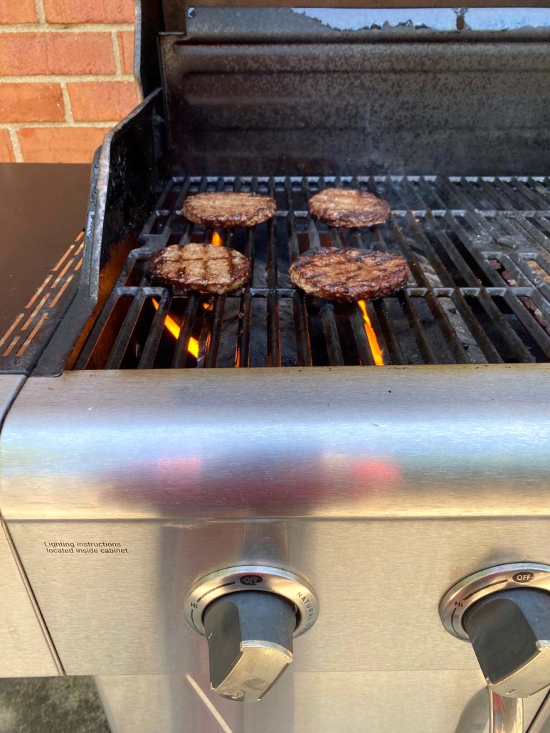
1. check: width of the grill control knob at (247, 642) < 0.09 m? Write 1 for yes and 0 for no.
1
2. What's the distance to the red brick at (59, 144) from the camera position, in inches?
It's 43.0 in away.
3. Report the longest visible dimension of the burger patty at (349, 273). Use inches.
Roughly 4.3 in.
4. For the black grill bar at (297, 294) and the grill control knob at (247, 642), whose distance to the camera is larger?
the black grill bar
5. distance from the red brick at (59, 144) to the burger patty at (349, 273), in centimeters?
My estimate is 65.3 cm.
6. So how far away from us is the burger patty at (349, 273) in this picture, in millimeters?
649 mm, roughly.
